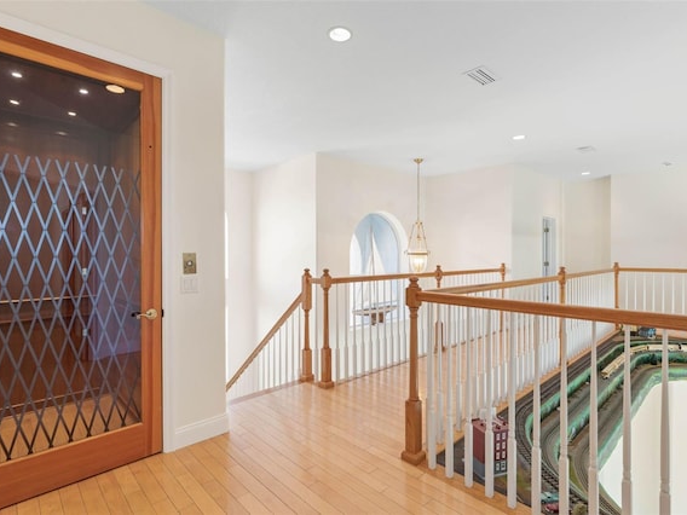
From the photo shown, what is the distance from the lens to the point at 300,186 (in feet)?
19.0

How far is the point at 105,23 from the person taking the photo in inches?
87.0

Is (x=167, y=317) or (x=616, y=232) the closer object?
(x=167, y=317)

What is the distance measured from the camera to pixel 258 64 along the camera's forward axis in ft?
9.97

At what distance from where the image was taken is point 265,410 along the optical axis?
3.15 meters

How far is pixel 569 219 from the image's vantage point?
8105 millimetres

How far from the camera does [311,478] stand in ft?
7.26

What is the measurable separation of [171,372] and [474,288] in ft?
6.82

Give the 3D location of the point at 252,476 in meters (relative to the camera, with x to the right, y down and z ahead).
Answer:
(-0.54, 1.30, 2.22)

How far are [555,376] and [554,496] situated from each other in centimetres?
204

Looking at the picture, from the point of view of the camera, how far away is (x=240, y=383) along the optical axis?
228 inches

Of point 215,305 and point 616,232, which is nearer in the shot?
point 215,305

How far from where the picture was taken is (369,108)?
153 inches

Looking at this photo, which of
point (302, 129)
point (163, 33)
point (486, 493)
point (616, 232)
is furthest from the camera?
point (616, 232)

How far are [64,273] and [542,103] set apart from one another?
14.0ft

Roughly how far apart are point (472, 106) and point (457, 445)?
318 cm

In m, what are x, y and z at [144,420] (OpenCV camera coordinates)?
(-1.27, 1.04, 2.41)

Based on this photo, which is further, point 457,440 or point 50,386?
point 457,440

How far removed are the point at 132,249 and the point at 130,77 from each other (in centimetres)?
107

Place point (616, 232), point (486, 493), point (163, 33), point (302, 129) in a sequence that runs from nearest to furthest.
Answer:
point (486, 493) < point (163, 33) < point (302, 129) < point (616, 232)

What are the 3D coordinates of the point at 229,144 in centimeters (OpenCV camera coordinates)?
(-156, -155, 512)

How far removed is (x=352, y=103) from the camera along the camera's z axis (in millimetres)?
3753

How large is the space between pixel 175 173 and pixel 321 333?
3467mm
